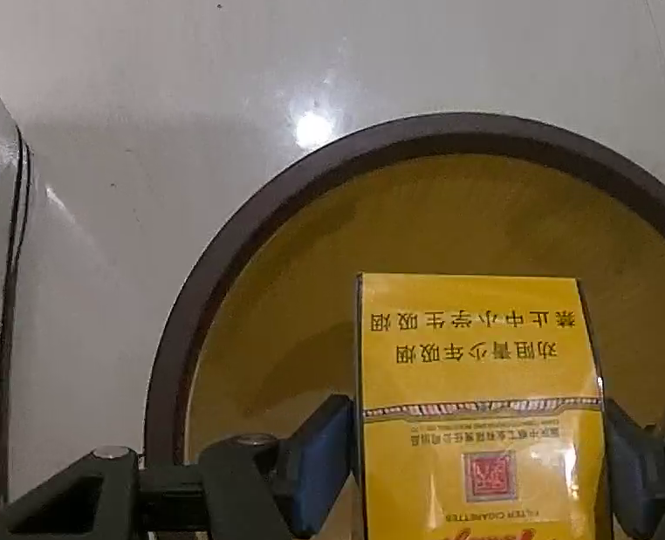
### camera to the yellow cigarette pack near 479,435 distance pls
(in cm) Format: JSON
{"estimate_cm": 12.2}

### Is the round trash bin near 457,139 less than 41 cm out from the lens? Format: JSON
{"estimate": true}

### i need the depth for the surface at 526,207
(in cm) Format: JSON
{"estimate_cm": 28.5}

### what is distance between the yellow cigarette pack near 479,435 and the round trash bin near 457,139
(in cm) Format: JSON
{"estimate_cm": 14.2}

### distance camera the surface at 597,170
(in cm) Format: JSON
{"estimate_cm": 24.9}

